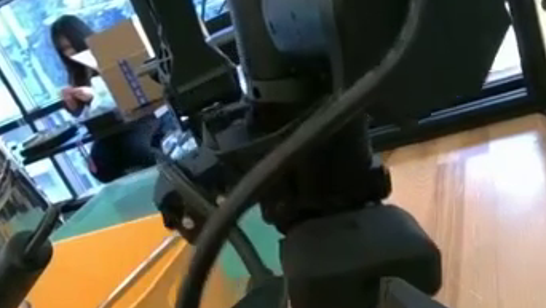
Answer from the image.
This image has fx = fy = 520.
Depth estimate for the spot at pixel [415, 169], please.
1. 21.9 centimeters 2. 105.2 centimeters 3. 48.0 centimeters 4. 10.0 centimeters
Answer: 3.
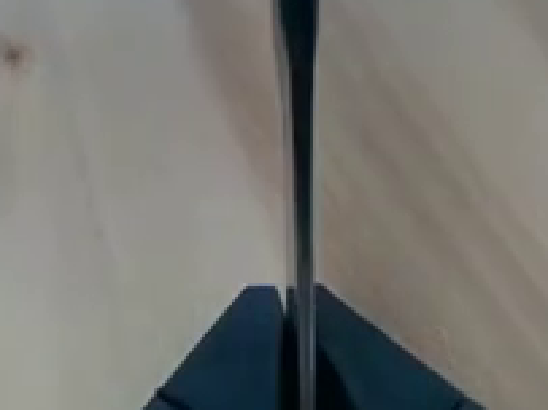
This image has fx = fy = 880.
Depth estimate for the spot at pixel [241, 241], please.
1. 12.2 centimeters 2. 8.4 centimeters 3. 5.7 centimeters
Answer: 1.
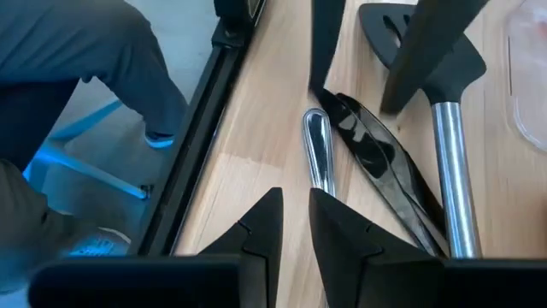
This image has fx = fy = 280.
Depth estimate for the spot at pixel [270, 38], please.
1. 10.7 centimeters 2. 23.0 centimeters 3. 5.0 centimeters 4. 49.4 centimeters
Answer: 2.
